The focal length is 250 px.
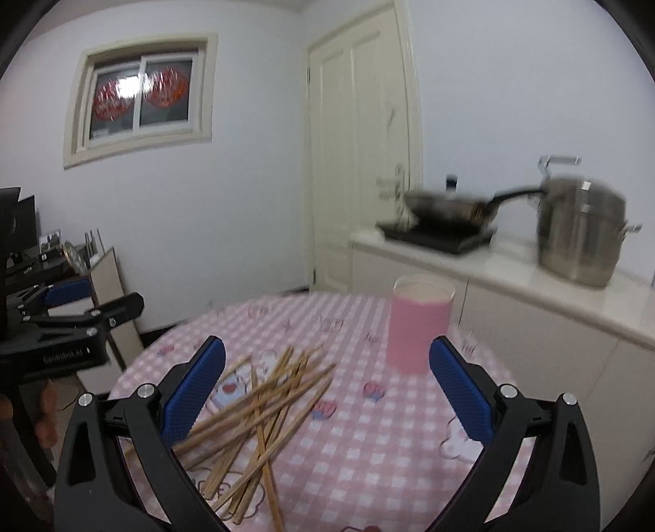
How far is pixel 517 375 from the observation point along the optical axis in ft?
1.27

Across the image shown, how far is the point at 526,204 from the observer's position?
0.67 m

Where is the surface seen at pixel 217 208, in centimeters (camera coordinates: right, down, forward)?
(-69.7, -37.7, 149.0)

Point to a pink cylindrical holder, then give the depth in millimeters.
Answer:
(420, 325), 276 millimeters

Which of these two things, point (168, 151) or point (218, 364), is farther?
point (168, 151)

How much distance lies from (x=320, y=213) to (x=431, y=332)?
1.51 m

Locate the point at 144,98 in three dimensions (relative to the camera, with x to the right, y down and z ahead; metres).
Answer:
(-1.179, -1.097, 1.039)

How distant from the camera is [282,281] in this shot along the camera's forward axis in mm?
1902

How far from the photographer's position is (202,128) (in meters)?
1.29

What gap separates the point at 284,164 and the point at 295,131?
265 mm

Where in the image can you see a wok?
[446,209]

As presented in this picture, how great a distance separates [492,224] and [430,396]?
2.677ft

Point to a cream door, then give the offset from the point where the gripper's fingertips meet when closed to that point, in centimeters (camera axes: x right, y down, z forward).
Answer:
(360, 143), offset (18.9, -70.8, 113.1)

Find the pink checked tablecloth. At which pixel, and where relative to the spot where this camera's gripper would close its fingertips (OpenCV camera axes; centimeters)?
(369, 450), offset (4.1, 14.3, 6.8)

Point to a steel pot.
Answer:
(581,237)

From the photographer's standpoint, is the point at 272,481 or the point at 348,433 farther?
the point at 348,433

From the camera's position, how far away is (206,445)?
0.19 meters

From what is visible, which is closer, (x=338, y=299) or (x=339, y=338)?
(x=339, y=338)

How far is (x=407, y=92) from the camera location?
0.93 meters

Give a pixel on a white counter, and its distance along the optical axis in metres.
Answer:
(512, 282), 0.401 metres

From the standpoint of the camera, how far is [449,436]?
0.20m

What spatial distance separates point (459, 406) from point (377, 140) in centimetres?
131.1

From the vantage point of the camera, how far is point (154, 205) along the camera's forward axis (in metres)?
1.25
